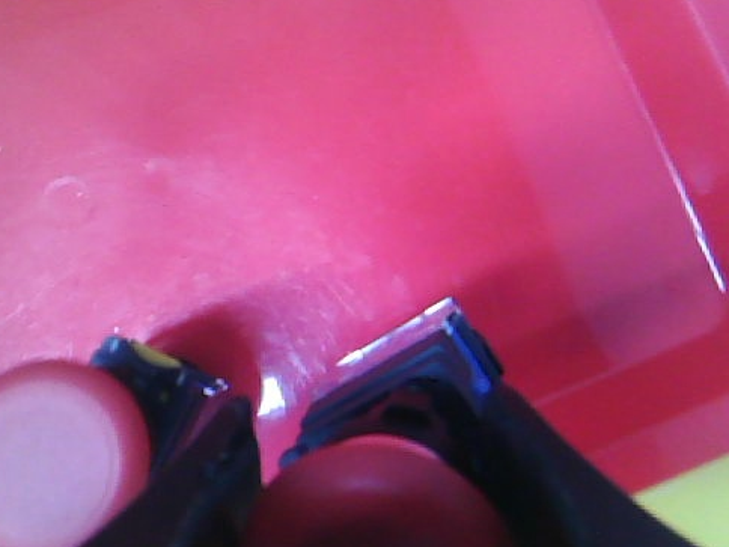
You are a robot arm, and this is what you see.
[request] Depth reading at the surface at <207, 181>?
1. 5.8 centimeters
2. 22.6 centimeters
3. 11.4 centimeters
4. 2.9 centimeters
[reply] 2
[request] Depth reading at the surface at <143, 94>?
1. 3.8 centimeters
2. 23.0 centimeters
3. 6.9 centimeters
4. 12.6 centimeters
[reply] 2
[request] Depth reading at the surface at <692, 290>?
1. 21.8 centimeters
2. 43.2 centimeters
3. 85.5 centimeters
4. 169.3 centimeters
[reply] 1
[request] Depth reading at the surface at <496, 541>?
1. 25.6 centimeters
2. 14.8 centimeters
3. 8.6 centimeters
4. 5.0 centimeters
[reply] 3
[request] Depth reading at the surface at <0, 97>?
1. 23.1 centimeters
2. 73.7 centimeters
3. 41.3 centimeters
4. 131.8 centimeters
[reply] 1
